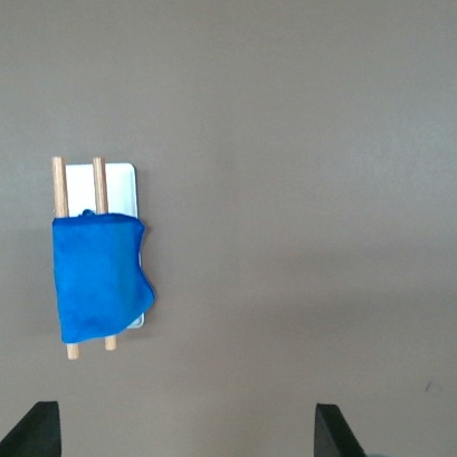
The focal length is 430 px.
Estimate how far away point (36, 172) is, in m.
0.62
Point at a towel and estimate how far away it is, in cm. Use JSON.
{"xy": [105, 292], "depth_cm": 53.5}
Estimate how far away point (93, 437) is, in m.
0.68
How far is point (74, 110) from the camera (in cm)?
61.5
